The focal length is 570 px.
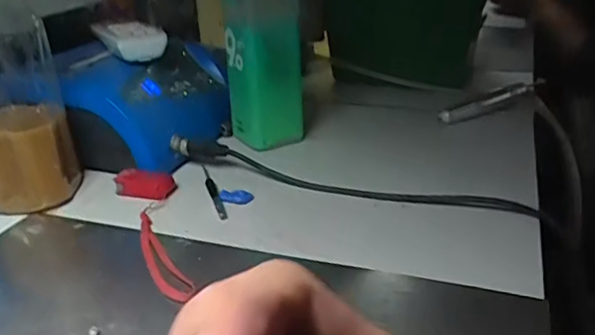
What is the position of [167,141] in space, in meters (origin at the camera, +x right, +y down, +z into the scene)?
(-0.112, -0.023, 0.489)

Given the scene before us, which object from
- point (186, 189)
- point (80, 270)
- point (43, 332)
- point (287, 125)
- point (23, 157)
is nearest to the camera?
point (43, 332)

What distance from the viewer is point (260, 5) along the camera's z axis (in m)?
0.48

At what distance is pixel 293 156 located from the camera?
1.750ft

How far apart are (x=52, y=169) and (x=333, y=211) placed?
8.68 inches

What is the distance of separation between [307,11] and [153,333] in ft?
1.72

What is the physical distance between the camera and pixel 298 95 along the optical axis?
527 mm

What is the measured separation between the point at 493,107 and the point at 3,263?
1.526 ft

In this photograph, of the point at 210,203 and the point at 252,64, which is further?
the point at 252,64

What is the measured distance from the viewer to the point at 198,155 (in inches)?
19.42

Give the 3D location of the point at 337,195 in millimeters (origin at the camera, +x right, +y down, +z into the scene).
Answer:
(32, 22, 445)

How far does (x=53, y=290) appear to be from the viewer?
0.34 metres

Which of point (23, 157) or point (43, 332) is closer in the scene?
point (43, 332)

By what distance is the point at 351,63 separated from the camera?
0.70m

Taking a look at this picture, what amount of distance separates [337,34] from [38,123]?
369 mm

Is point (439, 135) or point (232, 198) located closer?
point (232, 198)

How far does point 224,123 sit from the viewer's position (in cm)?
55.6

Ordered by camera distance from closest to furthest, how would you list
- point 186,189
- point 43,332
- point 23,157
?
point 43,332, point 23,157, point 186,189

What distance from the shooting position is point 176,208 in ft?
1.42

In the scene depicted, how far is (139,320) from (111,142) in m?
0.21

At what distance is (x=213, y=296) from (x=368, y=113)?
553 millimetres

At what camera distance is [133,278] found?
35.2 centimetres

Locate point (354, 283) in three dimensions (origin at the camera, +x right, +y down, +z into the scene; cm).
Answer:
(3.5, 7.2, 35.0)
